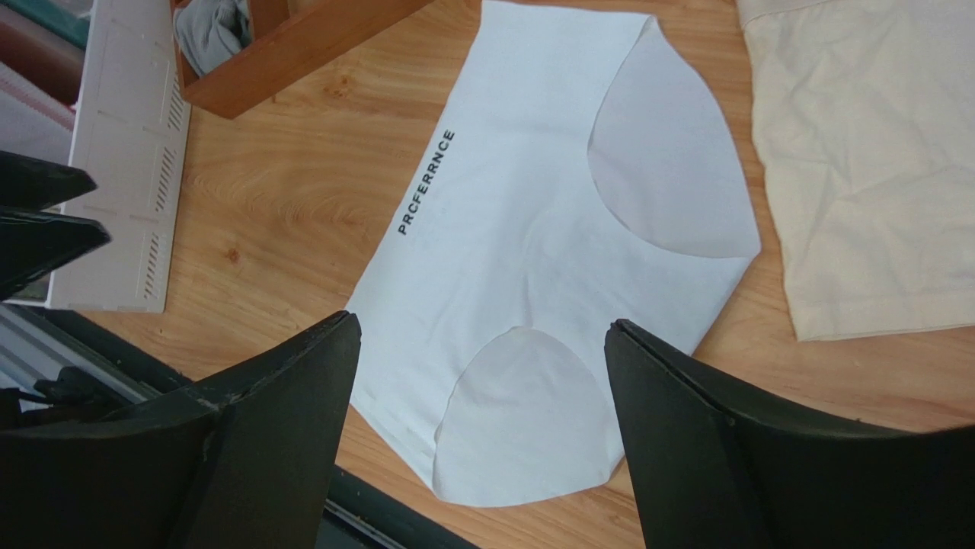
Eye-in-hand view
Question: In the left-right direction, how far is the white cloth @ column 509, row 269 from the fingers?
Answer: Maybe 0.7 inches to the right.

